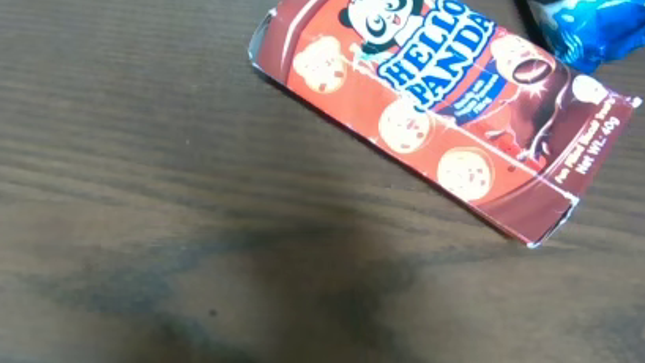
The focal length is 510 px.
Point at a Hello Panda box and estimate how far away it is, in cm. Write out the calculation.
Location: (442, 93)
Opposite edges: (391, 157), (480, 15)
Apparent size = √((480 − 391)² + (157 − 15)²) = 168 px
Real size ≈ 6.7 cm
Depth = focal length × real size / apparent size = 510 × 6.7 / 168 = 20.3 cm
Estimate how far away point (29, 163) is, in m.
0.223
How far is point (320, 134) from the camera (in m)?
0.234
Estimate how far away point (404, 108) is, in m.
0.200
